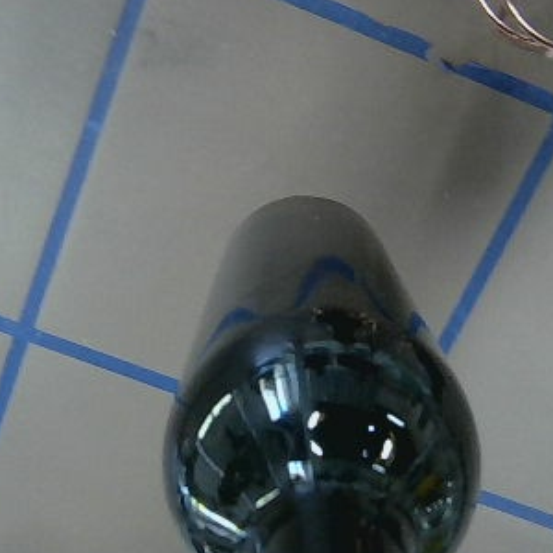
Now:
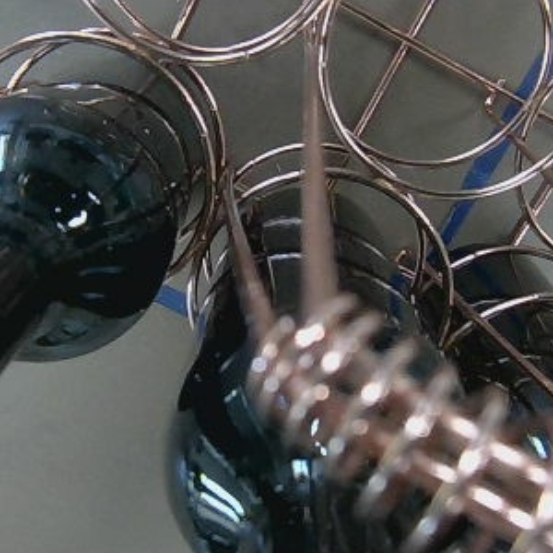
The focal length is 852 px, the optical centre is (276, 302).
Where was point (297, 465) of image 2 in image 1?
moved
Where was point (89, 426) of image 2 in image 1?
[335, 174]
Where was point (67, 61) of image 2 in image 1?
out of view
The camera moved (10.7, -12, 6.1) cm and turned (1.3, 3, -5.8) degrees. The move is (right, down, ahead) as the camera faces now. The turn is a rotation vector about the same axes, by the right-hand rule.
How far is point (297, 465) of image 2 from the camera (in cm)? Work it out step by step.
Same point in image 1: it moved, so can't triangulate
Estimated depth ≈ 14.9 cm
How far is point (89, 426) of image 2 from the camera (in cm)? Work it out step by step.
Same point in image 1: (335, 174)
Lens distortion: small
With the camera's turn undone = (335, 174) rotated by (-1.3, -3, 5.8) degrees = (302, 198)
Parallax in y = 198 − 426 = -228 px
Pixels from centre = 198 − 302 = -104 px
Depth = (focal length × move down − pixels from centre × move ahead) / parallax = (852 × (-12) − (-104) × 6.1) / (-228) = (-10224 − (-634.4)) / (-228) = -9589.6 / (-228) = 42.1 cm
